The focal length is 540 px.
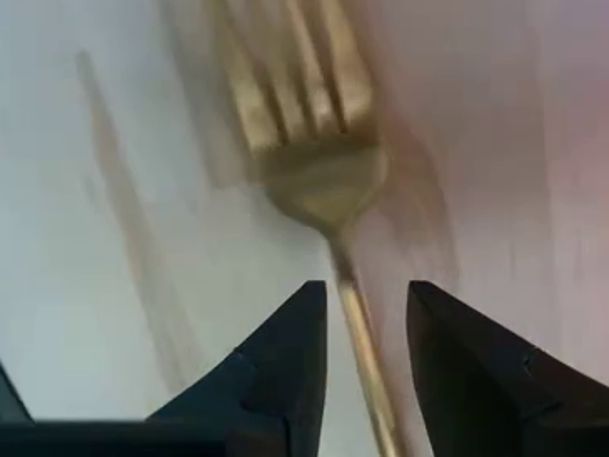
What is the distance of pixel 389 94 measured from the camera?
0.110 metres

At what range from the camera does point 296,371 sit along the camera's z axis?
2.71 inches

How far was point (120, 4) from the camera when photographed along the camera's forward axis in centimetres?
10.9

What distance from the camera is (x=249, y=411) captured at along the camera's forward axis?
2.33 inches

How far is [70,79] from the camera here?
0.379 feet

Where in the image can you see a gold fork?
(304, 120)

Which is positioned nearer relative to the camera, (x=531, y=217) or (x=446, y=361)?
(x=446, y=361)

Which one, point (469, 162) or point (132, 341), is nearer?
point (469, 162)

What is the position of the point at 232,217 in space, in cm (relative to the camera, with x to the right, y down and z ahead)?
(-1.6, -0.2, 12.4)

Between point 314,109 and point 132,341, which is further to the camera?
point 132,341

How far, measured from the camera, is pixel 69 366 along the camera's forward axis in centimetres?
14.5

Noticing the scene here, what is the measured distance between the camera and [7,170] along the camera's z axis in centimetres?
12.5

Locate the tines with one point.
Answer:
[279,19]

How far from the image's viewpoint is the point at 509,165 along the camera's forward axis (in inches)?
4.42

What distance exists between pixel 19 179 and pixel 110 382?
5.8 centimetres

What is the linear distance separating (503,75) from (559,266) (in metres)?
0.045

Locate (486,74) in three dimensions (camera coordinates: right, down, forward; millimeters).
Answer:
(36, -31, 106)

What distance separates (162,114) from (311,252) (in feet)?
0.146

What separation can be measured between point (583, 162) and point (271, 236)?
2.72 inches
